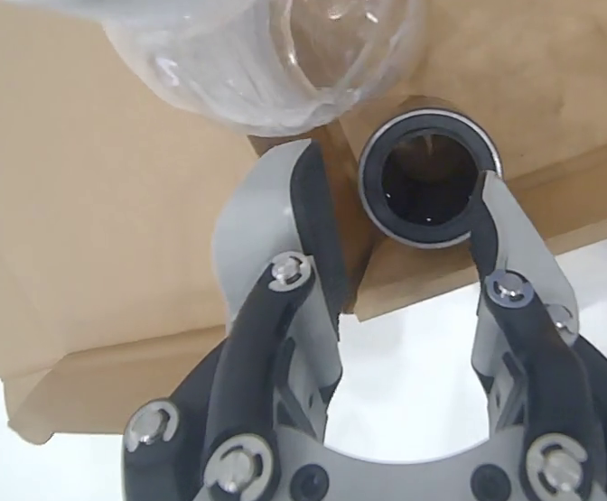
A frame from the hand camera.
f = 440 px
How much greater is the camera distance to the spot at pixel <603, 217> than to the spot at pixel <284, 278>?
(1) 0.036 m (2) 0.011 m (3) 0.017 m (4) 0.024 m
1
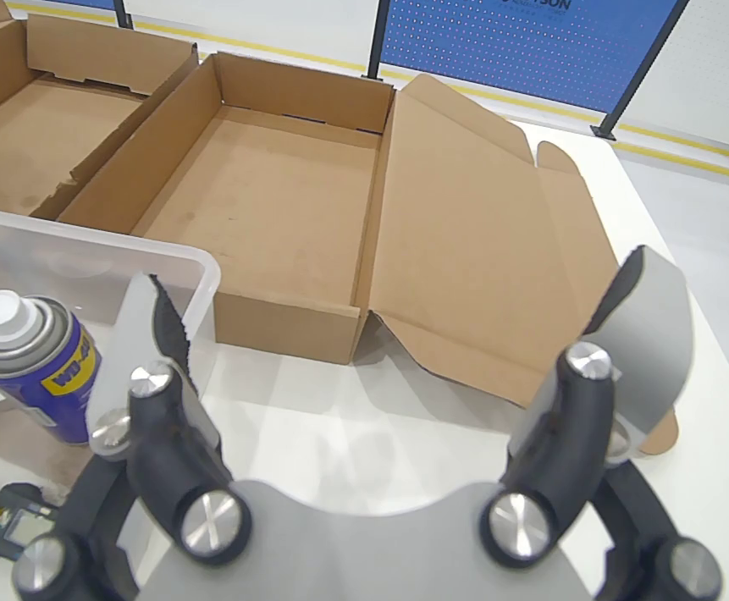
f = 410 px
How much greater is the camera distance to the spot at pixel <710, 207> than to the blue-and-yellow spray can near <41, 359>?
(1) 1.025 m (2) 0.597 m (3) 1.762 m
3
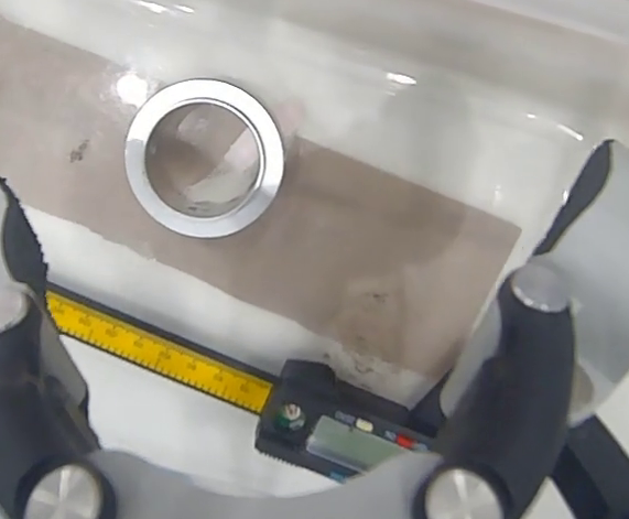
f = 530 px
How much greater is the camera distance to the spot at pixel <294, 64> than to the bin near <562, 2>?
(1) 0.089 m (2) 0.057 m (3) 0.139 m
1
